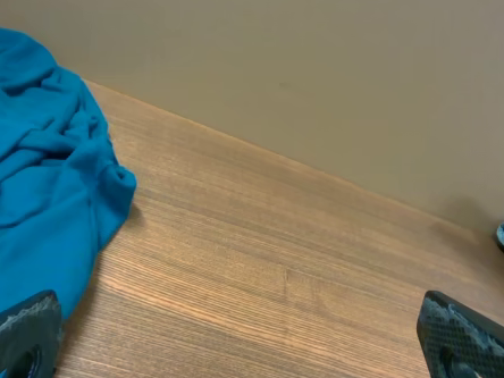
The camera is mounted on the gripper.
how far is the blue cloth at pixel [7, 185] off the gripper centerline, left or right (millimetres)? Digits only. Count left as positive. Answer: 201
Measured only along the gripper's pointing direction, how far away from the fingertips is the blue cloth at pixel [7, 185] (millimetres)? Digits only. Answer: 206
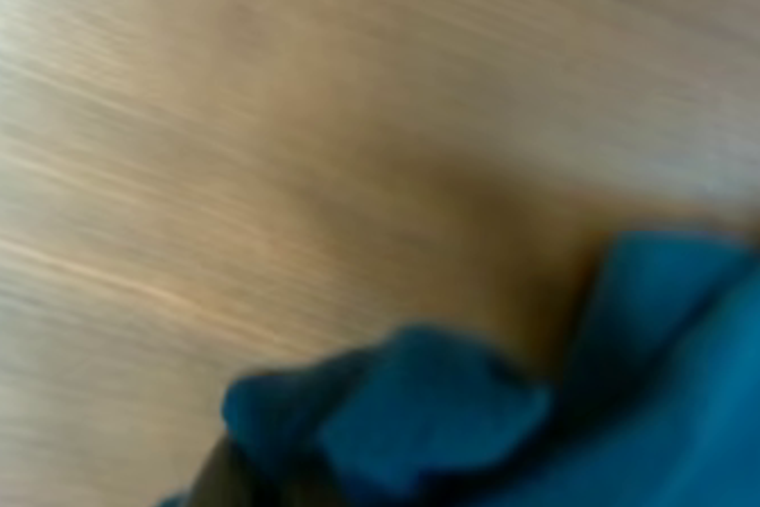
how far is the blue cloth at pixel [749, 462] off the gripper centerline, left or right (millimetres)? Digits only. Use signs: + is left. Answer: -167
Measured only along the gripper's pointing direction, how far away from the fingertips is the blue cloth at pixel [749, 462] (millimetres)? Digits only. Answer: 119
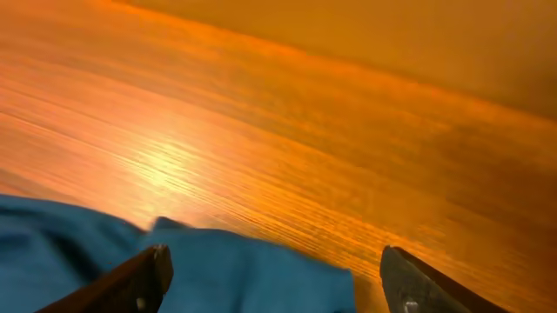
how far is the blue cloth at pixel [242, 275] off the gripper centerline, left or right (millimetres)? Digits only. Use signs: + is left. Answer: 26
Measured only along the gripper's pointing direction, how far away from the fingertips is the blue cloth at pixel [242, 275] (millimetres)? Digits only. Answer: 87
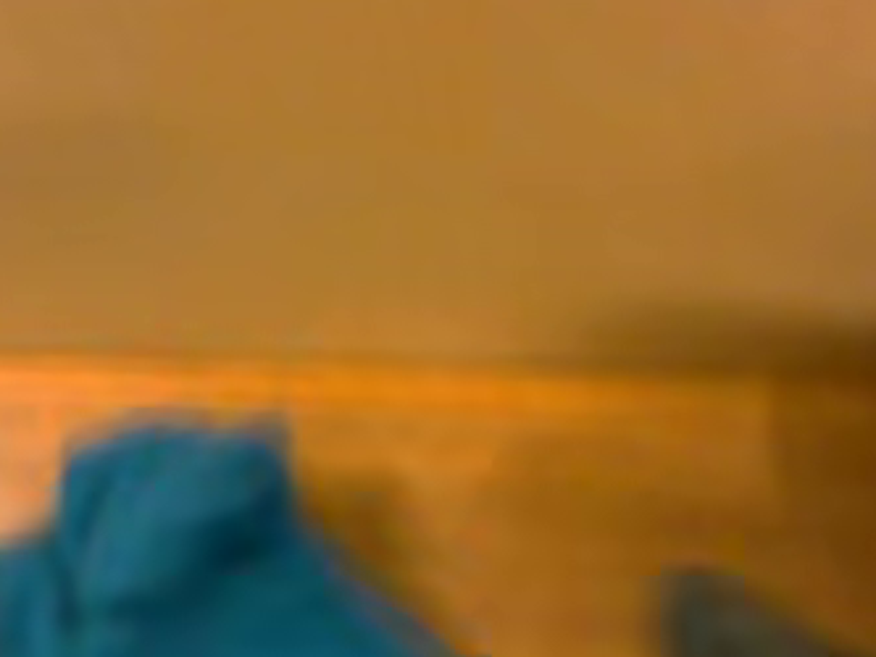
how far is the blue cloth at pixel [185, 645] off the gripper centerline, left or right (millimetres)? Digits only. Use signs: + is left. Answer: 41
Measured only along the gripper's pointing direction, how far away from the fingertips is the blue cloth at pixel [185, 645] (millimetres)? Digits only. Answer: 123
